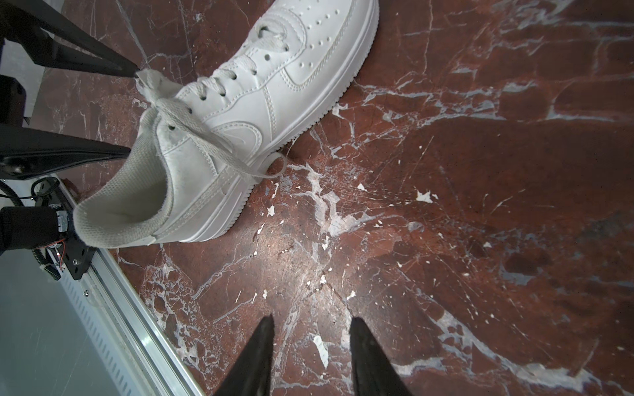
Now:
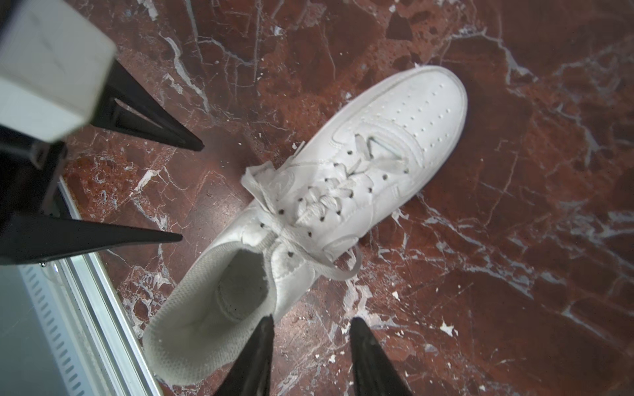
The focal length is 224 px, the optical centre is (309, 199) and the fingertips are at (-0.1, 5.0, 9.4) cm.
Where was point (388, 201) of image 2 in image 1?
[280, 85]
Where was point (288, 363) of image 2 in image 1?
[285, 301]
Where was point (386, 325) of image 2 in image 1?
[362, 222]
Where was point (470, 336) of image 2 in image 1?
[451, 194]
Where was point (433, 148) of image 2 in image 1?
[320, 25]
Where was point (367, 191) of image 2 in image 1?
[251, 73]
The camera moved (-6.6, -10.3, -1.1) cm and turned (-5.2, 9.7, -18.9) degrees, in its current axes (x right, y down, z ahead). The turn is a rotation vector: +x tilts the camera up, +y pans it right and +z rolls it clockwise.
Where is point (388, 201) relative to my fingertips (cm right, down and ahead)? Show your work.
Match in image 1: (280, 85)
Lens distortion: small
With the camera's turn undone = (280, 85) rotated by (5.2, -9.7, 18.9) degrees = (284, 45)
Shift in y = 45 - 201 = -156 px
Pixels from centre = 45 - 199 = -154 px
Depth = (focal length * move down - pixels from centre * move ahead) / shift = (224 * (-10.3) - (-154) * (-1.1)) / (-156) = (-2307.2 - 169.4) / (-156) = -2476.6 / (-156) = 15.9 cm
Right of the camera = (x - centre x) * depth / focal length = (388 - 309) * 15.9 / 224 = 5.6 cm
Down from the camera = (y - centre y) * depth / focal length = (201 - 199) * 15.9 / 224 = 0.1 cm
Offset = (right, down, depth) - fingertips = (5.6, 0.1, 15.9) - (-0.1, 5.0, 9.4) = (5.7, -4.9, 6.5) cm
Is that point where the fingertips would close? no
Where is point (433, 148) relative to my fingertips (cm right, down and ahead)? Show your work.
Match in image 1: (320, 25)
Lens distortion: small
With the camera's turn undone = (320, 25) rotated by (5.2, -9.7, 18.9) degrees = (345, 1)
Shift in y = 1 - 148 = -147 px
Pixels from centre = 1 - 199 = -198 px
Depth = (focal length * move down - pixels from centre * move ahead) / shift = (224 * (-10.3) - (-198) * (-1.1)) / (-147) = (-2307.2 - 217.8) / (-147) = -2525 / (-147) = 17.2 cm
Right of the camera ≈ 9.6 cm
Down from the camera ≈ -3.7 cm
Offset = (right, down, depth) - fingertips = (9.6, -3.7, 17.2) - (-0.1, 5.0, 9.4) = (9.7, -8.7, 7.8) cm
Is that point where the fingertips would close? no
